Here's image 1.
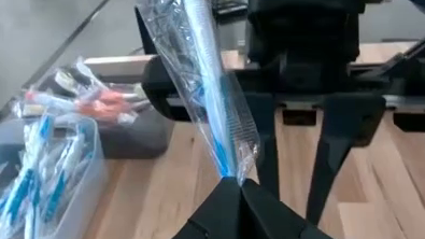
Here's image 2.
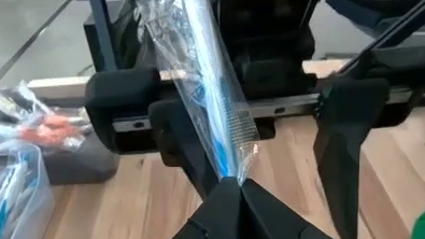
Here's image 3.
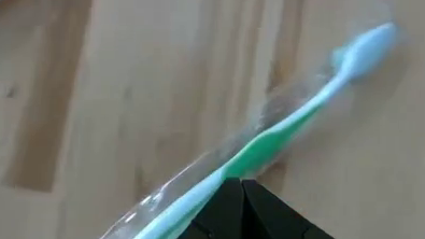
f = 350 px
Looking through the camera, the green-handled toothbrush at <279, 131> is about 16.5 cm away.
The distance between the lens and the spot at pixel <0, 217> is 14.5 cm.
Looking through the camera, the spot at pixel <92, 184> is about 15.3 cm away.
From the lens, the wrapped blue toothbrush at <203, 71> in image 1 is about 11.9 cm away.
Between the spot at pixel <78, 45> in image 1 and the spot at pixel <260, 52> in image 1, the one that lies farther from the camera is the spot at pixel <78, 45> in image 1.
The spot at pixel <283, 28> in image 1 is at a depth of 18.2 cm.
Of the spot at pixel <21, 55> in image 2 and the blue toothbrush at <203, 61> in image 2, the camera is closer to the blue toothbrush at <203, 61> in image 2.
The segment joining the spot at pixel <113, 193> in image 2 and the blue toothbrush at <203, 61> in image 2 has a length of 37.2 cm.
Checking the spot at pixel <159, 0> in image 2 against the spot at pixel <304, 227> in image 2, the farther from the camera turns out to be the spot at pixel <159, 0> in image 2.
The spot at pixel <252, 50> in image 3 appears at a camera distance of 17.0 cm.
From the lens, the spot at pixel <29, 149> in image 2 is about 40.6 cm away.
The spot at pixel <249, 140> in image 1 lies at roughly 11.8 cm from the camera.
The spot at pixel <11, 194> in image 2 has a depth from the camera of 37.3 cm.
